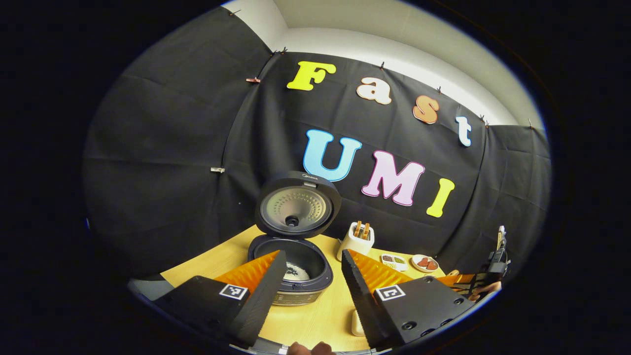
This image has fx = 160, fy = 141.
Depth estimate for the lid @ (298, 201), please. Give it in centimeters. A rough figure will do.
I'd say 42cm.

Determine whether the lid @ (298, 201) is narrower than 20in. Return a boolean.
True

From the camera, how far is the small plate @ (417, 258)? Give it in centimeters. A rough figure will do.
72cm or so.

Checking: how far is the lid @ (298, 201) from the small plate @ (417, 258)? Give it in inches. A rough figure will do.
About 34in apart.

